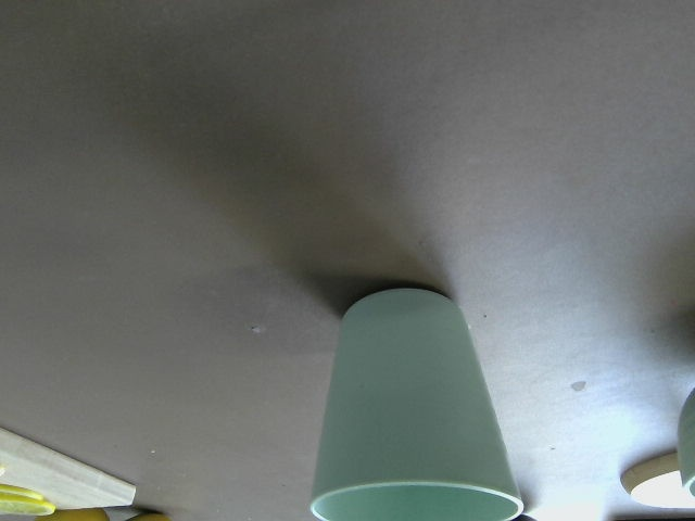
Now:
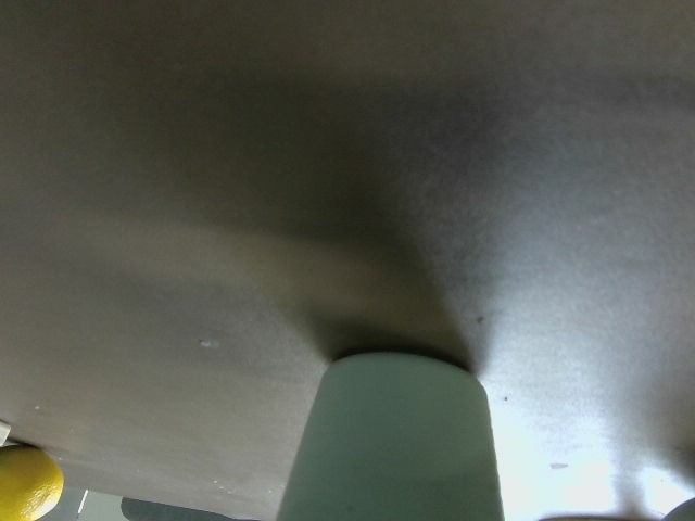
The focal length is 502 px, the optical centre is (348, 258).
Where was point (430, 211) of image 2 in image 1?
[345, 167]
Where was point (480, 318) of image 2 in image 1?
[420, 241]
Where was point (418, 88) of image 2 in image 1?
[301, 97]
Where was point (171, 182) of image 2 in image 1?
[198, 196]
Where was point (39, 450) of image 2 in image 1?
[162, 515]
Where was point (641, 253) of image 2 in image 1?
[479, 157]
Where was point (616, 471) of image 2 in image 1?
[627, 377]
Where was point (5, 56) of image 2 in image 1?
[100, 145]
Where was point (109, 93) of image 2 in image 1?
[153, 149]
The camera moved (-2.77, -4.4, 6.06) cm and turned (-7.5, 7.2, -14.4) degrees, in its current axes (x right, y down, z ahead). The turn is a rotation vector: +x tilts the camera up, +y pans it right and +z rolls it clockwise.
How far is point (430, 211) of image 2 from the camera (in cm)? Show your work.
Match in image 1: (345, 167)
Lens distortion: small
Without the rotation = (345, 167) rotated by (7.5, -7.2, 14.4) degrees = (313, 91)
Parallax in y = 91 − 211 = -120 px
Pixels from centre = 91 − 258 = -167 px
Depth = (focal length × move down − pixels from centre × move ahead) / parallax = (502 × (-4.4) − (-167) × 6.06) / (-120) = (-2208.8 − (-1012.02)) / (-120) = -1196.78 / (-120) = 10.0 cm
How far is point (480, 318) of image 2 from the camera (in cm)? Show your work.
Match in image 1: (420, 241)
Lens distortion: small
Without the rotation = (420, 241) rotated by (7.5, -7.2, 14.4) degrees = (368, 186)
Parallax in y = 186 − 318 = -132 px
Pixels from centre = 186 − 258 = -72 px
Depth = (focal length × move down − pixels from centre × move ahead) / parallax = (502 × (-4.4) − (-72) × 6.06) / (-132) = (-2208.8 − (-436.32)) / (-132) = -1772.48 / (-132) = 13.4 cm
